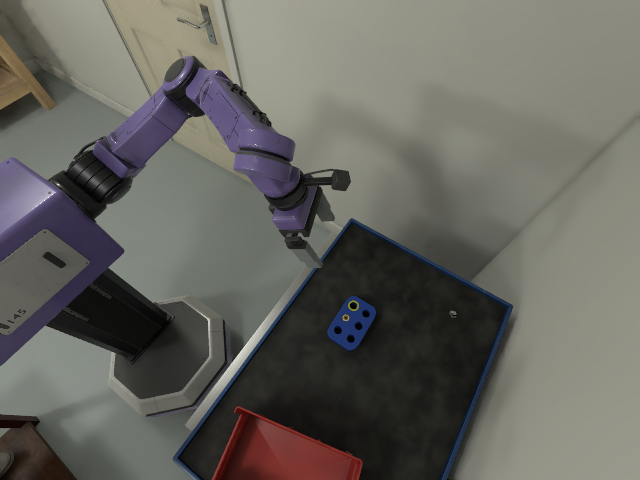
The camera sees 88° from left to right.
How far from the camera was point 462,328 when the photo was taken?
0.788 m

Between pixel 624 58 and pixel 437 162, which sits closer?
pixel 624 58

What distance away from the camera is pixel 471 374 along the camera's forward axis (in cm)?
73.7

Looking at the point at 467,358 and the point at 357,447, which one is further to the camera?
the point at 467,358

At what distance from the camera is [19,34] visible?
259.2cm

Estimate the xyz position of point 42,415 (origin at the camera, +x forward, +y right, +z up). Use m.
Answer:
(1.536, -1.280, -0.809)

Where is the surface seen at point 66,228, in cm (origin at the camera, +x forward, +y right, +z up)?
(66.3, -50.5, 2.3)

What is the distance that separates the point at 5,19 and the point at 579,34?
11.899 feet

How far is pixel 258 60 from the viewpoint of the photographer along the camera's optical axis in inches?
52.75

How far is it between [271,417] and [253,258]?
4.312 ft

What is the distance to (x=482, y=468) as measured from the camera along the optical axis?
0.578 metres

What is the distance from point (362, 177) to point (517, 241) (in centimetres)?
67.0

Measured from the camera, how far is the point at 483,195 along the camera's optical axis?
120.0cm

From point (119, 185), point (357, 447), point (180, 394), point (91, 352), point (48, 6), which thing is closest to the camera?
point (357, 447)

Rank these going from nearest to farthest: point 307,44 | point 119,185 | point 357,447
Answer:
point 357,447
point 119,185
point 307,44

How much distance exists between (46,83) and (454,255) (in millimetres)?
3388

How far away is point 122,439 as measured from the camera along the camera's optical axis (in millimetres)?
1492

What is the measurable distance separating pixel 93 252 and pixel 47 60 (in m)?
2.934

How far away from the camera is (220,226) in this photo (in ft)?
6.746

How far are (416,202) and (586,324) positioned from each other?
3.133 ft

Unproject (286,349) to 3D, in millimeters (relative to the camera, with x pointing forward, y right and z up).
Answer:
(761, -77, -250)

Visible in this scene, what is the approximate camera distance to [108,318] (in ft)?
3.824

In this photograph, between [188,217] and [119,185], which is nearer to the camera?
[119,185]
